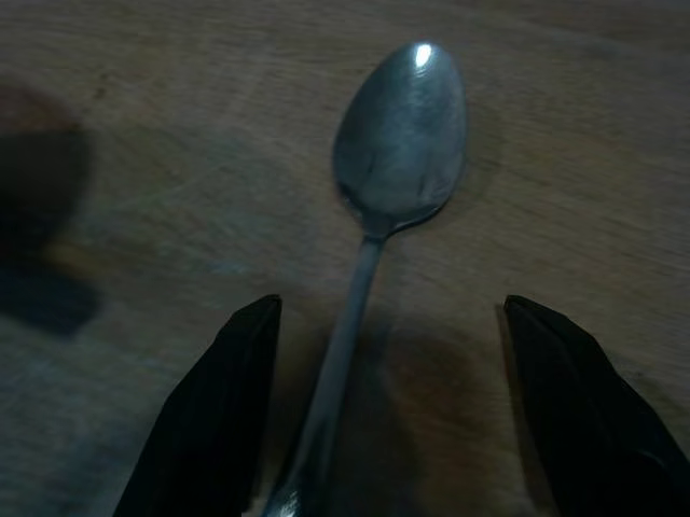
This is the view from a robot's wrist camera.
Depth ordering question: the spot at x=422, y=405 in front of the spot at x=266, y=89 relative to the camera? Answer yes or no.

yes

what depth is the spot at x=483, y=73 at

14.5 centimetres

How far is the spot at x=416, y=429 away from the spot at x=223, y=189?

8.1 centimetres

